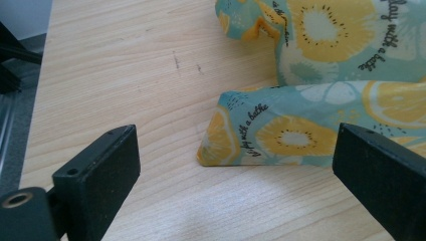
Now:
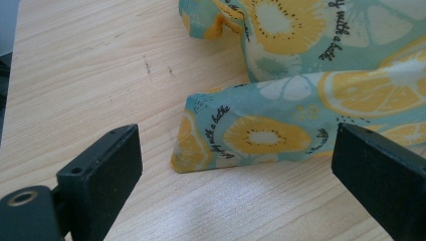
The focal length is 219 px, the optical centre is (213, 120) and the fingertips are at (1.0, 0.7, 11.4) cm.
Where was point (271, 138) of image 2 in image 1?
[302, 140]
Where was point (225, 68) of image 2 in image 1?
[253, 71]
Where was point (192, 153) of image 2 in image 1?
[221, 147]
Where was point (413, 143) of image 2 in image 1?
out of view
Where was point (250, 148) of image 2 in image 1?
[279, 148]
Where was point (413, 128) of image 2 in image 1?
out of view
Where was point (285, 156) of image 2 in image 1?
[310, 159]
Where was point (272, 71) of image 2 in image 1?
[306, 77]
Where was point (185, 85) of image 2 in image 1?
[213, 83]
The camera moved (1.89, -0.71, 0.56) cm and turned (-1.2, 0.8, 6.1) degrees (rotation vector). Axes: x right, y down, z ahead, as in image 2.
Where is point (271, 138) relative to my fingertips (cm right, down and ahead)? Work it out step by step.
Match in image 1: (302, 140)
Lens distortion: small
Corrected for the turn = (302, 140) rotated by (1.2, -0.8, -6.1) degrees = (300, 126)
Shift in x = 300 - 271 = 29 px
Pixels from centre = 300 - 213 = 87 px
Depth = (focal length * move right - pixels from centre * move ahead) / shift = (219 * 1.89 - 87 * 0.56) / 29 = (413.91 - 48.72) / 29 = 365.19 / 29 = 12.6 cm
Right of the camera = (x - centre x) * depth / focal length = (271 - 213) * 12.6 / 219 = 3.3 cm
Down from the camera = (y - centre y) * depth / focal length = (138 - 120) * 12.6 / 219 = 1.0 cm
Offset = (right, down, depth) - fingertips = (3.3, 1.0, 12.6) - (1.0, 0.7, 11.4) = (2.3, 0.3, 1.2) cm
Between the fingers? maybe
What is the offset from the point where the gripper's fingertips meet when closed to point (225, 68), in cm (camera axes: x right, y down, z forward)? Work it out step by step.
Match in image 1: (253, 71)
Lens distortion: small
Corrected for the turn = (253, 71) rotated by (1.2, -0.8, -6.1) degrees = (244, 62)
Shift in x = 244 - 225 = 19 px
Pixels from centre = 244 - 213 = 31 px
Depth = (focal length * move right - pixels from centre * move ahead) / shift = (219 * 1.89 - 31 * 0.56) / 19 = (413.91 - 17.36) / 19 = 396.55 / 19 = 20.9 cm
Right of the camera = (x - centre x) * depth / focal length = (225 - 213) * 20.9 / 219 = 1.1 cm
Down from the camera = (y - centre y) * depth / focal length = (68 - 120) * 20.9 / 219 = -5.0 cm
Offset = (right, down, depth) - fingertips = (1.1, -5.0, 20.9) - (1.0, 0.7, 11.4) = (0.1, -5.7, 9.5) cm
Between the fingers? no
